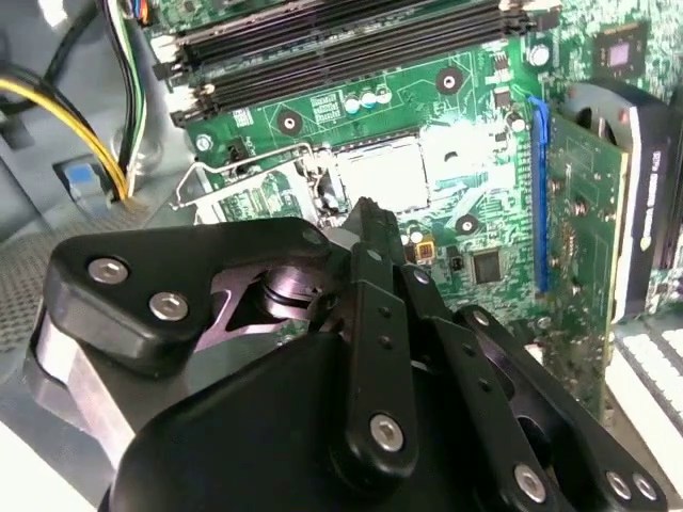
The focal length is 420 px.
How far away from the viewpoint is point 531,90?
0.188 m

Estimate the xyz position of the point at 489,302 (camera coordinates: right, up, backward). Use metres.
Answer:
(0.089, -0.029, -0.252)

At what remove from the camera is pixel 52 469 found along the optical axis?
0.108 m

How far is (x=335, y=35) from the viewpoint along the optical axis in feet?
0.585

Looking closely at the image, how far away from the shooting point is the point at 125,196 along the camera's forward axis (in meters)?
0.208

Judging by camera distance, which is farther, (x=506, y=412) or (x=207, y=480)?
(x=506, y=412)

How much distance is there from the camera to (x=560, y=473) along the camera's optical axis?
0.088 metres

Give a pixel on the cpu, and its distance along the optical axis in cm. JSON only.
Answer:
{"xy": [384, 177], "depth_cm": 20.8}

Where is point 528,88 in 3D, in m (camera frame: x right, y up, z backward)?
(0.084, 0.074, -0.188)

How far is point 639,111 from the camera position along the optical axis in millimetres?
127

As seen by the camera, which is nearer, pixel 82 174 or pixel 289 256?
pixel 289 256

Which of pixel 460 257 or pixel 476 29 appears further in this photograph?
pixel 460 257

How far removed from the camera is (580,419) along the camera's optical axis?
0.306 feet

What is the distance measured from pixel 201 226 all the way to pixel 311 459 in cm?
5.7

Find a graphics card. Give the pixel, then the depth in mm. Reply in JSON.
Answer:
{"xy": [598, 203], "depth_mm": 151}

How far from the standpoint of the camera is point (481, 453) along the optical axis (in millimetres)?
69

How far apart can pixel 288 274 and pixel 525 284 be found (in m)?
0.180

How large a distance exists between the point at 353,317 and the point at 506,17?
0.484ft

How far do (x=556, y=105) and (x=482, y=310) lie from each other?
0.120m
